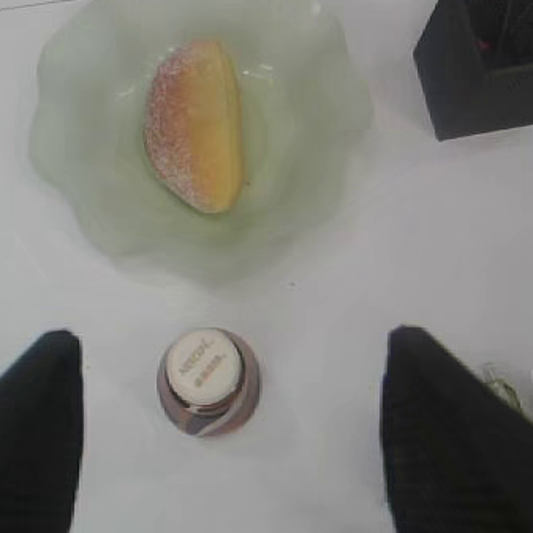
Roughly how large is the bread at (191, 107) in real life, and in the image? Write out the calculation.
Real size ≈ 10.9 cm
Opposite edges: (188, 43), (196, 208)
Size in the image = √((196 - 188)² + (208 - 43)²) = 165 px
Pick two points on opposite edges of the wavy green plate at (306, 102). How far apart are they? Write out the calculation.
Real size ≈ 21.2 cm
Opposite edges: (75, 209), (330, 14)
Size in the image = √((330 - 75)² + (209 - 14)²) = 321 px
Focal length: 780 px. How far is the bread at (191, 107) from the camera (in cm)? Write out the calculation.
Depth = focal length × real size / size in the image = 780 × 10.9 / 165 = 51.5 cm
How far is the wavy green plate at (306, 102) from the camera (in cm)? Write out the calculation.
Depth = focal length × real size / size in the image = 780 × 21.2 / 321 = 51.5 cm
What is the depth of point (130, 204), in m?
0.516
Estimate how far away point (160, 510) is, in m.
0.471
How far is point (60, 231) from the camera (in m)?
0.531
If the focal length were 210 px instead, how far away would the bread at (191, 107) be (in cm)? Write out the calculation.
Depth = focal length × real size / size in the image = 210 × 10.9 / 165 = 13.9 cm
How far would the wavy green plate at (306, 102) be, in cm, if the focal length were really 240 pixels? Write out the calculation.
Depth = focal length × real size / size in the image = 240 × 21.2 / 321 = 15.9 cm
